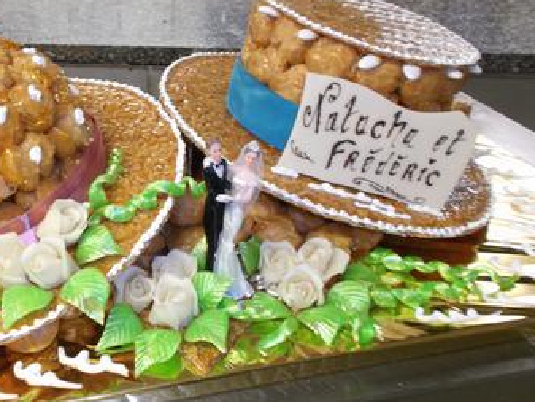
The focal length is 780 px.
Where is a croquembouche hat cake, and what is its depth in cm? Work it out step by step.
Location: (357, 62)
Edge pixels: (180, 59), (484, 177)
Apparent span = sqrt((484 - 180)^2 + (177 - 59)^2) = 326 px
Actual span: about 31.8 cm
Distance from the camera = focal length * actual span / apparent span = 780 * 31.8 / 326 = 76.1 cm
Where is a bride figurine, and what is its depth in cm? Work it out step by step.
Location: (235, 216)
Edge pixels: (227, 293), (248, 143)
Apparent span = sqrt((248 - 227)^2 + (293 - 143)^2) = 151 px
Actual span: about 13.4 cm
Distance from the camera = focal length * actual span / apparent span = 780 * 13.4 / 151 = 69.2 cm
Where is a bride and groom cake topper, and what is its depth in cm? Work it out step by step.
Location: (229, 208)
Edge pixels: (219, 142), (227, 293)
Apparent span = sqrt((227 - 219)^2 + (293 - 142)^2) = 151 px
Actual span: about 13.5 cm
Distance from the camera = focal length * actual span / apparent span = 780 * 13.5 / 151 = 69.7 cm
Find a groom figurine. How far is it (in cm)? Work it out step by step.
Location: (215, 189)
Edge pixels: (211, 269), (216, 140)
Apparent span = sqrt((216 - 211)^2 + (269 - 140)^2) = 129 px
Actual span: about 11.5 cm
Distance from the camera = focal length * actual span / apparent span = 780 * 11.5 / 129 = 69.5 cm
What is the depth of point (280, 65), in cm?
76.8
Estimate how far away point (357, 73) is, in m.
0.722
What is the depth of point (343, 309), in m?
0.701
